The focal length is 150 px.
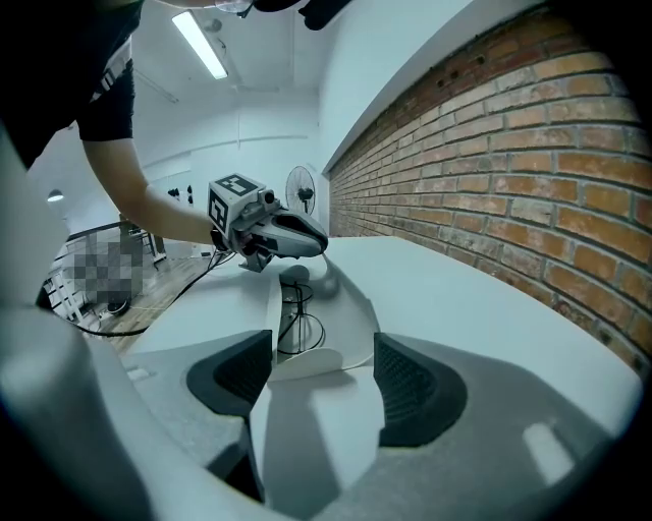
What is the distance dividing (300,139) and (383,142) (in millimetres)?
2070

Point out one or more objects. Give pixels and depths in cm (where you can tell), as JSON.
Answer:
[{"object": "glasses", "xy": [296, 324]}, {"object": "lid", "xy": [348, 304], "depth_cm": 22.1}]

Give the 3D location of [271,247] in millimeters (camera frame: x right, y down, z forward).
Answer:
(-80, -17, 220)

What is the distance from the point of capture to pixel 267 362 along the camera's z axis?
0.08 metres

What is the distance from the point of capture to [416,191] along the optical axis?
2.206ft

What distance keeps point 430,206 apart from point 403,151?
1.365 feet

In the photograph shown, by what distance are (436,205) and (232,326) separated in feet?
2.49

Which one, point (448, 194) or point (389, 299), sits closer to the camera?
point (389, 299)

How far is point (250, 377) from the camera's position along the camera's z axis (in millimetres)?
62

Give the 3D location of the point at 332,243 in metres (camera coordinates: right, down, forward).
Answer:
(0.024, -0.050, 0.501)

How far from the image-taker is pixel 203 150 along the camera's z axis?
2234 mm

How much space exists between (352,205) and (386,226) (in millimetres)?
916

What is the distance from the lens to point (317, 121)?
219.5 cm

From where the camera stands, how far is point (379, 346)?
7.8cm

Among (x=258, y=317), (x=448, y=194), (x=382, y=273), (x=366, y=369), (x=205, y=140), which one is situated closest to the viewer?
(x=366, y=369)

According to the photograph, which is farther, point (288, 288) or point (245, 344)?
point (288, 288)

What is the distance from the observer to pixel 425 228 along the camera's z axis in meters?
0.63

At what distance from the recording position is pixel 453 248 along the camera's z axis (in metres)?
0.47
